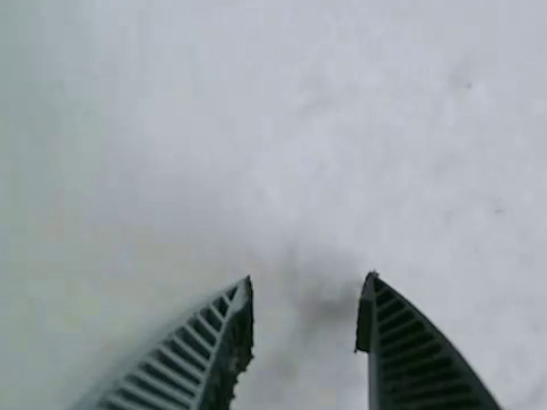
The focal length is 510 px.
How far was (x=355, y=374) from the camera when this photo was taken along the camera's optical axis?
12.6 cm

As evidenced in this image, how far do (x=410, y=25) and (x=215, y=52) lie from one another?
0.049m

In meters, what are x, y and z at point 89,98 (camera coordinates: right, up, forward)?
(-0.047, 0.027, 0.131)

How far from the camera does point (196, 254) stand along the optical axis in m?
0.129

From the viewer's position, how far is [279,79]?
0.128 meters

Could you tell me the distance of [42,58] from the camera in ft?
0.433

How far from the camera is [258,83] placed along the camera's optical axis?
128 millimetres

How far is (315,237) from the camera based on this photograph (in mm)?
127

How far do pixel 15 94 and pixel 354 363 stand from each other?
0.360ft

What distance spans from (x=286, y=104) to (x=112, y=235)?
0.055 metres

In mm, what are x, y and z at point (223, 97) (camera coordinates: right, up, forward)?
(-13, 27, 129)

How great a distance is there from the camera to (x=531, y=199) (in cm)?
12.4

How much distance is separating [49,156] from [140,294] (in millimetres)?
42

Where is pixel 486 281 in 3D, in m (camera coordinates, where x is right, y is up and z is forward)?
(0.052, -0.019, 0.124)

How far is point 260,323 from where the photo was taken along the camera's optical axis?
0.128 meters

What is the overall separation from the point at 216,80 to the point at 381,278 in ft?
0.211

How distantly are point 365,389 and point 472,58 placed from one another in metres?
0.085

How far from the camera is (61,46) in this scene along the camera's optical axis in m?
0.132
